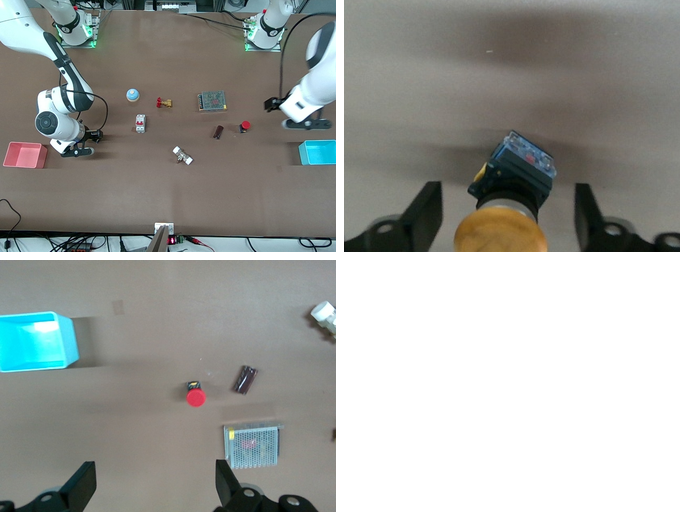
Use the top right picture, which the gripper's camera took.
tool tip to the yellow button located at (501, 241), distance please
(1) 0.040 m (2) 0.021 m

1

